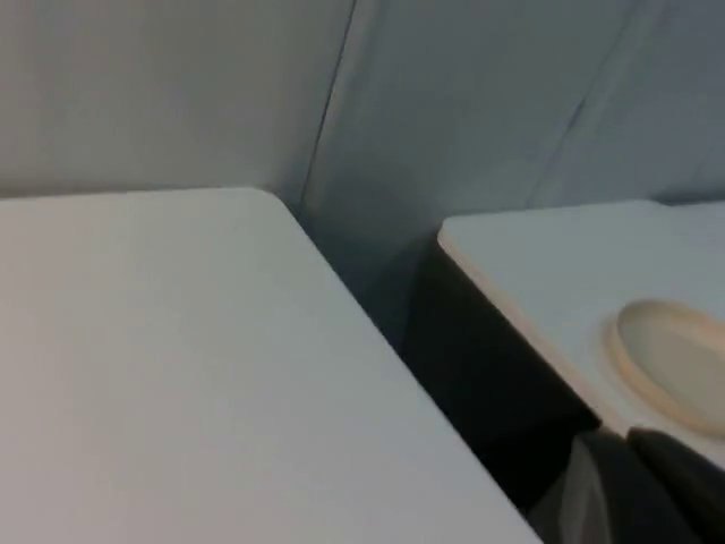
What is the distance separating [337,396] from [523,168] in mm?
569

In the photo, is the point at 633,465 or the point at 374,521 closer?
the point at 633,465

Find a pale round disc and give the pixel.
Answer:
(668, 364)

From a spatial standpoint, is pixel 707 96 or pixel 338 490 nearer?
pixel 338 490

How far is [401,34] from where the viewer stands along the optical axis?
2.493 feet

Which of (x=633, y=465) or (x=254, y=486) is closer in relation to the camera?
(x=633, y=465)

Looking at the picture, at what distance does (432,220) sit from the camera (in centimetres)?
100.5

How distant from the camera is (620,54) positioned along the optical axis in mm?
942

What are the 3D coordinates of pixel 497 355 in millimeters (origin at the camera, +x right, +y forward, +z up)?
(218, 1102, -101)

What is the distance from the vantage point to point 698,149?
3.930 ft

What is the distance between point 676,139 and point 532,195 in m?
0.281

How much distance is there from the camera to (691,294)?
3.376 ft

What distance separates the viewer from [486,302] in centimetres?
103.8

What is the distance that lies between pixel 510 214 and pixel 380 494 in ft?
2.138

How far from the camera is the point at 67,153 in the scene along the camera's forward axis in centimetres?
70.0

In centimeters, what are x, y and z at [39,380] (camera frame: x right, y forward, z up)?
(-24.1, 52.1, -6.6)

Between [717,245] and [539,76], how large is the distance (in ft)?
1.702

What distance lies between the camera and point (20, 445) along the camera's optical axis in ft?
1.556
